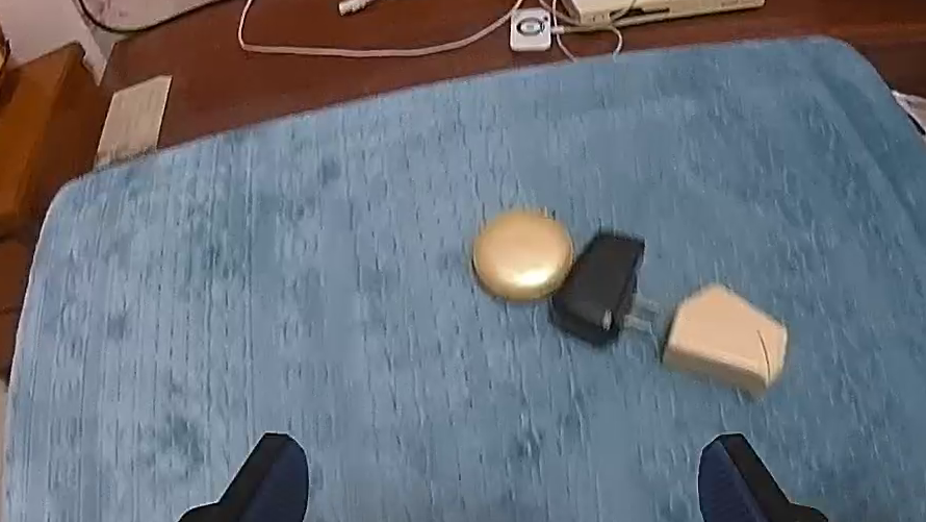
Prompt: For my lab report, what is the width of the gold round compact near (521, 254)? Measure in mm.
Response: The gold round compact near (521, 254): about 55 millimeters.

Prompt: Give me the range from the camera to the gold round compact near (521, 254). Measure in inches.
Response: Around 13.4 inches.

